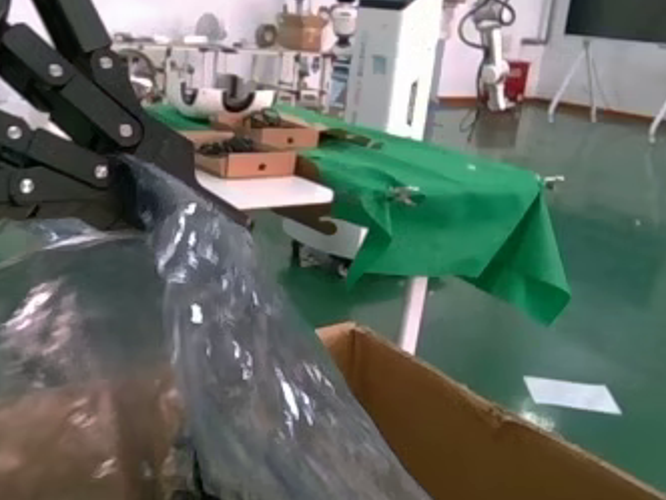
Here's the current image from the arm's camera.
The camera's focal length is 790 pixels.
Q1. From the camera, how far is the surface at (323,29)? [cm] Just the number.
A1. 582

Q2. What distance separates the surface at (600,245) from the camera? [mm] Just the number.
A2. 4076

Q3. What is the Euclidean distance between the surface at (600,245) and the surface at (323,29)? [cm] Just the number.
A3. 275

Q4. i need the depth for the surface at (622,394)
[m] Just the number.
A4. 2.58

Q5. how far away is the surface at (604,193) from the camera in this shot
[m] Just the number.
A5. 5.10

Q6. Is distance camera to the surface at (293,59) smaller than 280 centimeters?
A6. No

